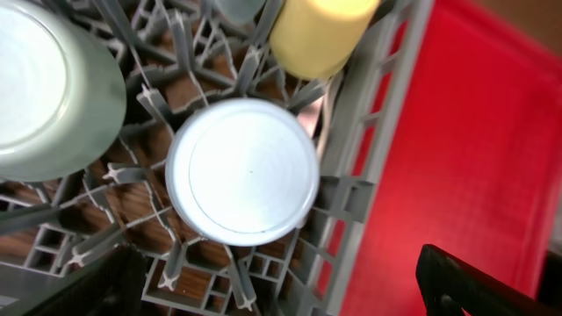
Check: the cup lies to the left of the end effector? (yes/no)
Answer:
no
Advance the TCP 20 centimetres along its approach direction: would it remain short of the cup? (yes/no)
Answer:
no
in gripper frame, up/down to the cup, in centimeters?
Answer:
That's 6.4 centimetres up, gripper frame.
